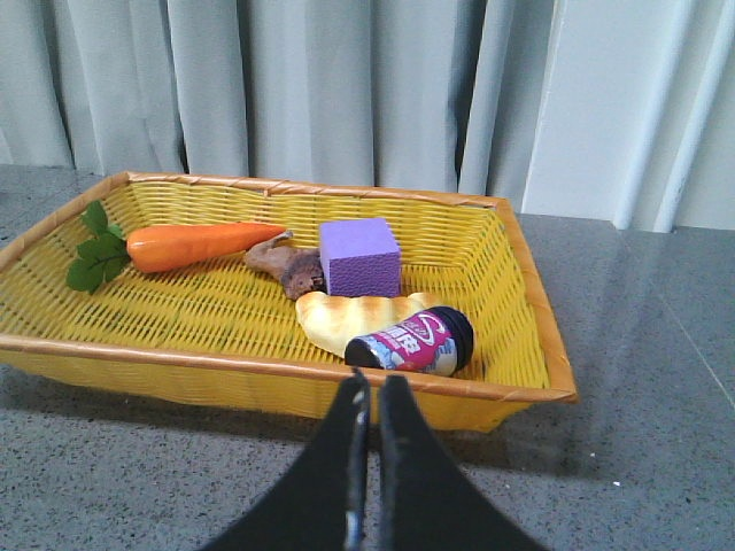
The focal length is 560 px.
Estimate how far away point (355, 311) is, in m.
0.411
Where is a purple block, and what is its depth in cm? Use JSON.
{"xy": [358, 249], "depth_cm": 45.5}
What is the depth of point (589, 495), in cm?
33.8
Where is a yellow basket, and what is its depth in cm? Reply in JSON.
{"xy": [208, 333], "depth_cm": 44.2}
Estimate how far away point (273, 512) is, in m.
0.069
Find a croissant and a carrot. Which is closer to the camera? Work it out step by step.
Croissant: pixel (330, 320), depth ≈ 41.4 cm
Carrot: pixel (164, 247), depth ≈ 49.7 cm
Comparison: 41.4 < 49.7
Closer: croissant
